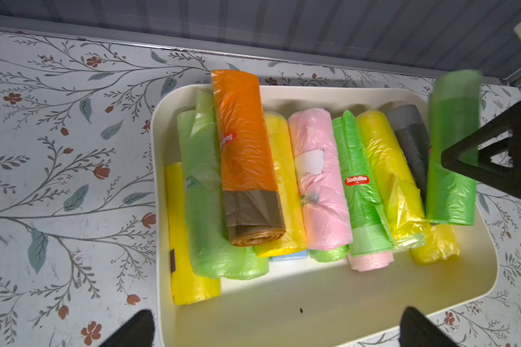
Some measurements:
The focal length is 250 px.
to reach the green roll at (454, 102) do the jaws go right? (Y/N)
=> Y.
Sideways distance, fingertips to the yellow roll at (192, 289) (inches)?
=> 2.9 inches left.
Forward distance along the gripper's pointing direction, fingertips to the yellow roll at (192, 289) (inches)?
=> Around 3.7 inches.
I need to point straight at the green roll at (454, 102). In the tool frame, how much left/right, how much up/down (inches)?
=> 7.1 inches right and 1.6 inches up.
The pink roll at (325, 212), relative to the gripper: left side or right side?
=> Right.
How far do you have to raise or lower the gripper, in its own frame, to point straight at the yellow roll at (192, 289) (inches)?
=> 3.6 inches down.
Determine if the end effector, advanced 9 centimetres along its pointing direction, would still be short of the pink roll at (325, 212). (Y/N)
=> Y.
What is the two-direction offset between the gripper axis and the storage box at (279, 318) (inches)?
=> 0.2 inches right and 6.3 inches down.
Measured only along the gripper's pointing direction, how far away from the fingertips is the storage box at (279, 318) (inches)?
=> Around 4.6 inches.
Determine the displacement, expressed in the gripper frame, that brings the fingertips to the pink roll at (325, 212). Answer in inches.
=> 1.8 inches right, 1.5 inches down and 5.1 inches forward.
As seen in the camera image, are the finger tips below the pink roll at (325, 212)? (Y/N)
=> Y.
